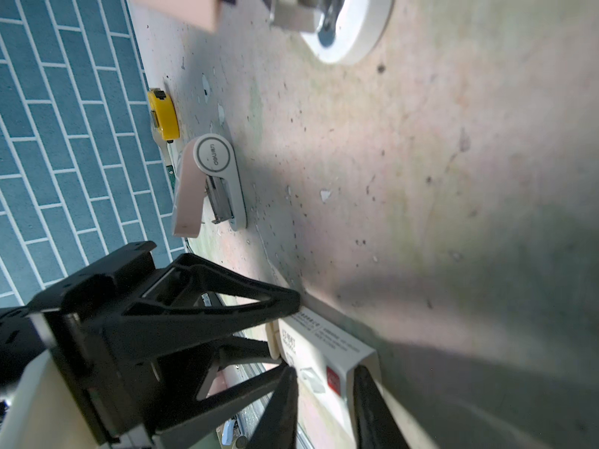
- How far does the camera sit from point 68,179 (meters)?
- approximately 0.602 m
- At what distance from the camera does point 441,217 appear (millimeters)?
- approximately 58 mm
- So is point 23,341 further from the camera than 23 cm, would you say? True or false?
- false
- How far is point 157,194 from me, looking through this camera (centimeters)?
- approximately 68.9 cm
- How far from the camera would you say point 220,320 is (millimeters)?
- approximately 108 mm
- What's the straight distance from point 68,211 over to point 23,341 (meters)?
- approximately 0.660 m
